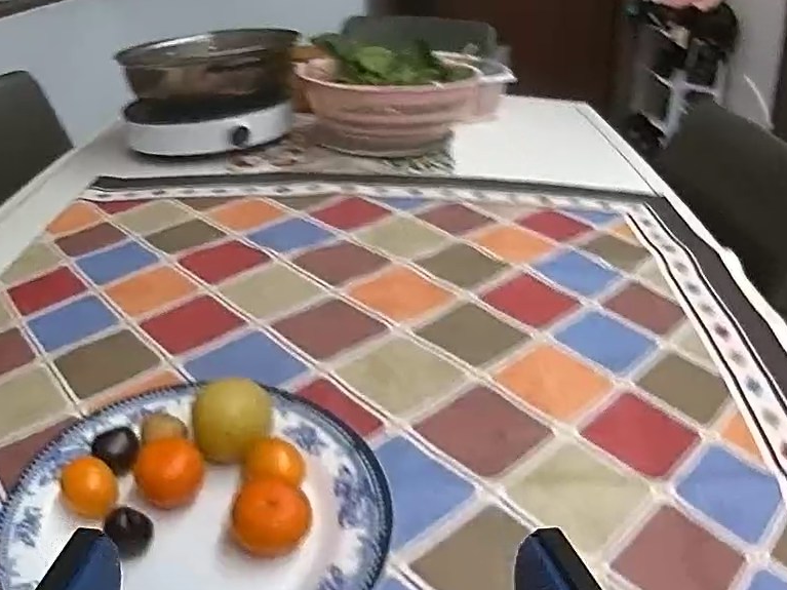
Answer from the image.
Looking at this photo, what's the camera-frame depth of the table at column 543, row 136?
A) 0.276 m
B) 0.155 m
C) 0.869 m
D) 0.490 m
C

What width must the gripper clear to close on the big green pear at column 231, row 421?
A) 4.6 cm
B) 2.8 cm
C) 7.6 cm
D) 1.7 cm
A

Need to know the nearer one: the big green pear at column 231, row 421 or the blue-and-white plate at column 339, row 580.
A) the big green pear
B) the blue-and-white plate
B

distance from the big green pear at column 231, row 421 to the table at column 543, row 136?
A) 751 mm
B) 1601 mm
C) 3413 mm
A

